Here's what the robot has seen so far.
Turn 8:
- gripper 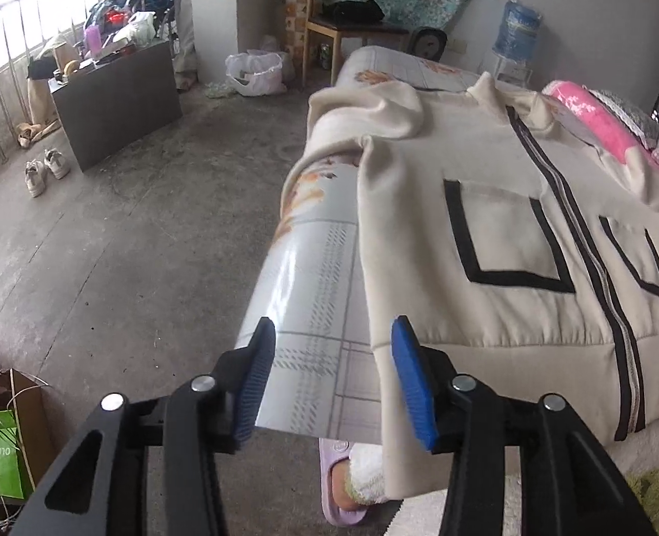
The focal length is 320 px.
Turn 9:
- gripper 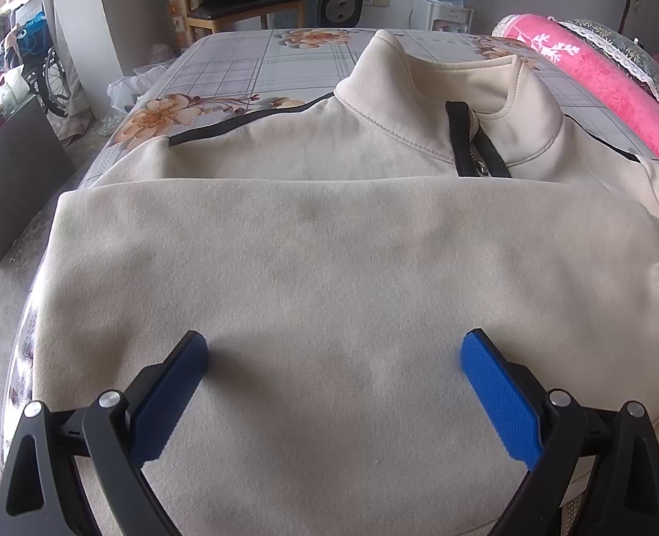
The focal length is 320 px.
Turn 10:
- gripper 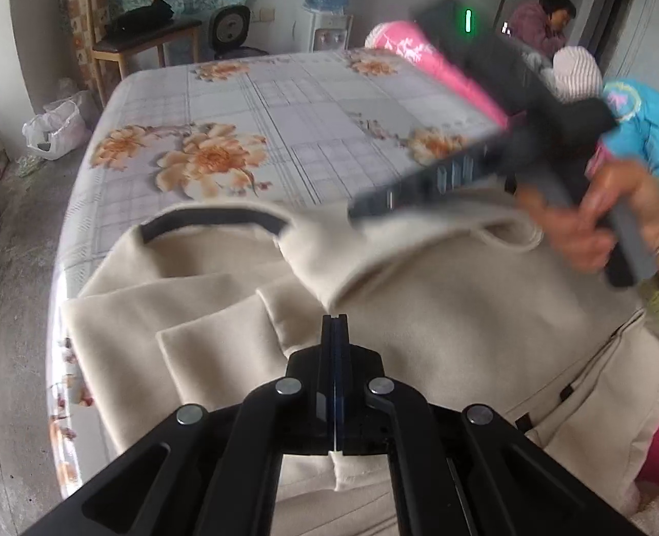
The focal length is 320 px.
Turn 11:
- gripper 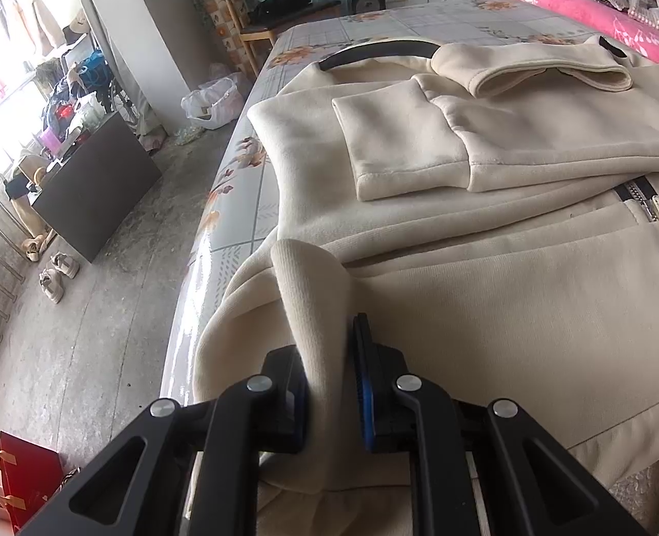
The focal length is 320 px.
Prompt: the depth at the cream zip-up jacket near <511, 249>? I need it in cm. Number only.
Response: 12.0

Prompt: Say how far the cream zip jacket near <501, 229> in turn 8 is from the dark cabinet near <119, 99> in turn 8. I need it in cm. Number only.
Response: 139.2

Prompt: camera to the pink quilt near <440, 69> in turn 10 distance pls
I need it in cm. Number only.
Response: 54.2

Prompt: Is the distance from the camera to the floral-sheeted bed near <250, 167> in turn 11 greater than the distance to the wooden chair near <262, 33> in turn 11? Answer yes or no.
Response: no

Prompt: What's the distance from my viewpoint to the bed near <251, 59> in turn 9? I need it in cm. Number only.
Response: 29.2

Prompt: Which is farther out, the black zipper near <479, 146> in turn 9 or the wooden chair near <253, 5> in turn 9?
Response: wooden chair

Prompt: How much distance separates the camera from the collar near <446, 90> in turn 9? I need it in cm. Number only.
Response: 20.1

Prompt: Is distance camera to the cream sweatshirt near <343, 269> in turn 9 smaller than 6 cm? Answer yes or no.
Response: no

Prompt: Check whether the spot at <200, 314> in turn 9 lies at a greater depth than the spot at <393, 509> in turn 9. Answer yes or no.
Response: yes

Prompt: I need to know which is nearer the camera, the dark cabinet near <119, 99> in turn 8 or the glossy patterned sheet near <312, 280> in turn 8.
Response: glossy patterned sheet

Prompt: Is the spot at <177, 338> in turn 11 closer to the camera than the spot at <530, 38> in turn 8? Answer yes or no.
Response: yes

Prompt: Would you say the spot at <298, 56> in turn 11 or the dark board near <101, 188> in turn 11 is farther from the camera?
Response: dark board near <101, 188> in turn 11

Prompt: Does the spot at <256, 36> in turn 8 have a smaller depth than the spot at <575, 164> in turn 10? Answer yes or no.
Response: no

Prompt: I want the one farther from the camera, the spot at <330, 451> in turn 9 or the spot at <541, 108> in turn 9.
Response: spot at <541, 108> in turn 9

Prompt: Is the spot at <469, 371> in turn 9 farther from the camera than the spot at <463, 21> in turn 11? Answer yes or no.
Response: no

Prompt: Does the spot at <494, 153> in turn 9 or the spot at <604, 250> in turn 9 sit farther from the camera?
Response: spot at <494, 153> in turn 9

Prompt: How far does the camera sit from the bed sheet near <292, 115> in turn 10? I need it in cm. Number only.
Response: 35.8

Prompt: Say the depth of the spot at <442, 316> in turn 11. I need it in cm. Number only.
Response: 11.3

